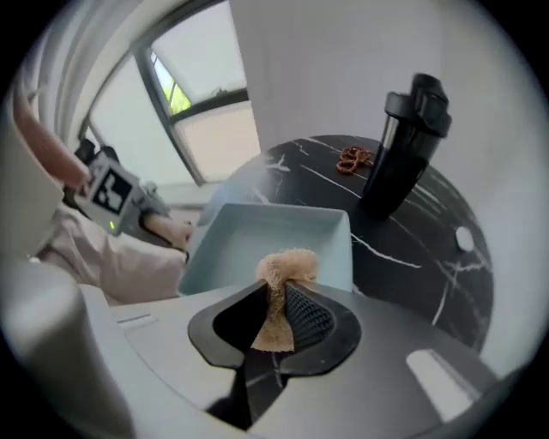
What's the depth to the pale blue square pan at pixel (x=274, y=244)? I'd say 19.3 cm.
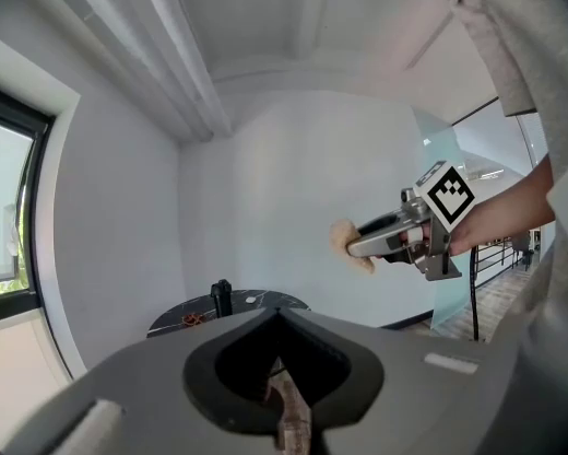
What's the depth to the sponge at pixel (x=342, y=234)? I'd say 25.1 cm.
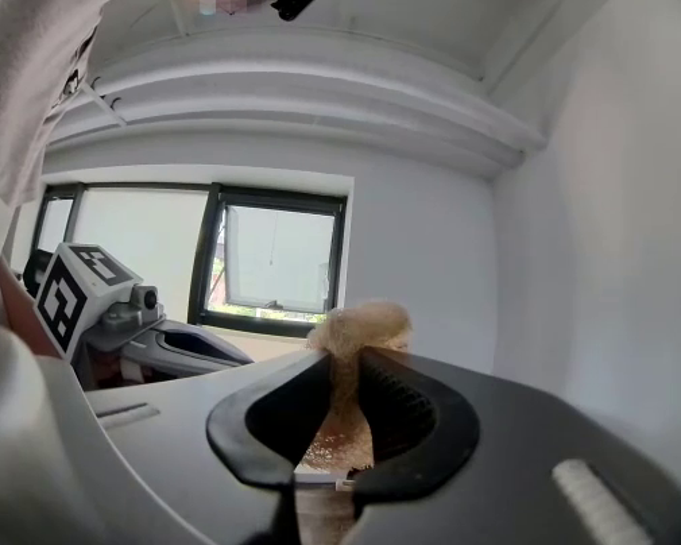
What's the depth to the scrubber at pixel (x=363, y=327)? I'd say 11.1 cm.
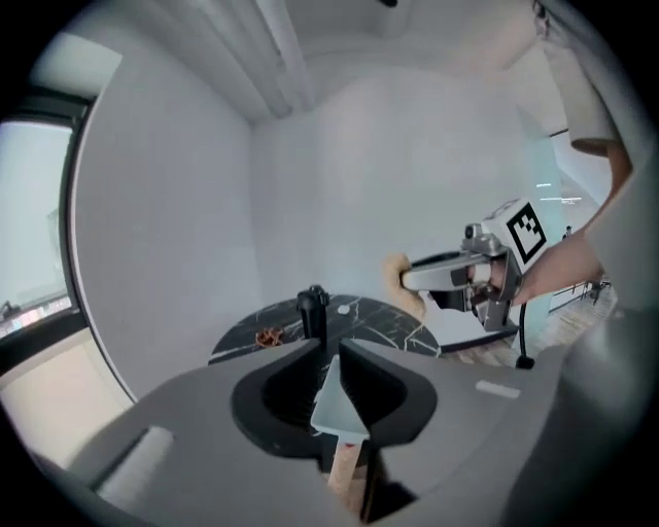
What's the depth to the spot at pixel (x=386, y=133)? I'd say 85.4 cm.
